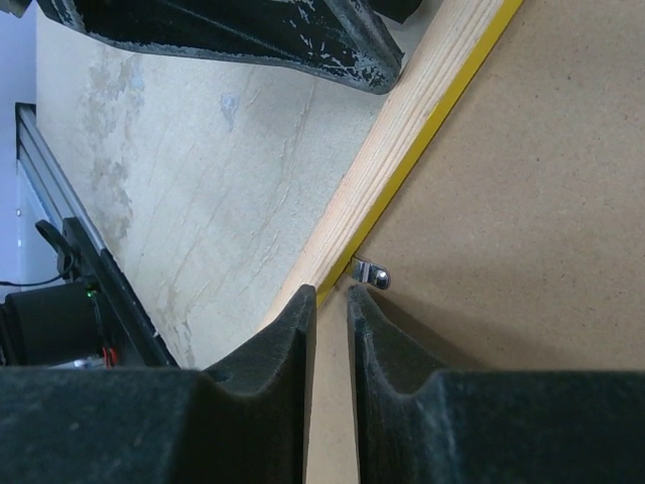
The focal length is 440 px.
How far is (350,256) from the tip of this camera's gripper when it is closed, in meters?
0.014

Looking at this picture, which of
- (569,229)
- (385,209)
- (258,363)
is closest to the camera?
(258,363)

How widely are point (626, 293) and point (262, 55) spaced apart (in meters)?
0.106

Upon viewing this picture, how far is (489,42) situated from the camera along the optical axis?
10.6 centimetres

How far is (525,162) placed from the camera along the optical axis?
10.8cm

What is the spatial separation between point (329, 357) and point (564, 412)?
0.143 metres

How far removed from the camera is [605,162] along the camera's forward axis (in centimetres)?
9.5

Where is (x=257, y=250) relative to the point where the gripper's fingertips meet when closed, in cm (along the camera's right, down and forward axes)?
(-3.5, -1.4, 6.4)

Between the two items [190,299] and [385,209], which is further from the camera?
[190,299]

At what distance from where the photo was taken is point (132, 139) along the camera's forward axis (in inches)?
11.96

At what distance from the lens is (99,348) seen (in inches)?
14.02

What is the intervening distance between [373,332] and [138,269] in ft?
0.897

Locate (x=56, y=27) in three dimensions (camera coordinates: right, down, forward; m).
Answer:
(-0.233, -0.188, 0.391)

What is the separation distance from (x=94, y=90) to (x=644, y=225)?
0.371 metres

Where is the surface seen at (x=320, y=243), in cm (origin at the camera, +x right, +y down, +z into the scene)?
(0.0, 0.1, 15.1)

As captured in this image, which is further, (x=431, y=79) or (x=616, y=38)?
(x=431, y=79)

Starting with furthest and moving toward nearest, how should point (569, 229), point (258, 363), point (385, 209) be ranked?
point (385, 209) > point (569, 229) > point (258, 363)

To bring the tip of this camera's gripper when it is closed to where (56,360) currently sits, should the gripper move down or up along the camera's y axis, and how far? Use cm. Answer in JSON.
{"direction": "down", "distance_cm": 7.2}

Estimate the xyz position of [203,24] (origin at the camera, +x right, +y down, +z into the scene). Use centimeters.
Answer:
(-3.1, -5.6, 11.4)

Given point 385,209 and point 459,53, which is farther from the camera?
point 385,209

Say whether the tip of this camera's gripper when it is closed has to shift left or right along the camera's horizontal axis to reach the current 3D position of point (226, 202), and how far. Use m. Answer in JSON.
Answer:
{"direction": "left", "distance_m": 0.053}

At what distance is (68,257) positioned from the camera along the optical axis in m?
0.392

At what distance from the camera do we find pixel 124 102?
0.307m

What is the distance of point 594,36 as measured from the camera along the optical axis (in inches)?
3.69

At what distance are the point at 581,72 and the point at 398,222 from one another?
63mm

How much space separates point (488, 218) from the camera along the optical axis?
0.117 meters

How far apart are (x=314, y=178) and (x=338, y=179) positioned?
1.3 cm
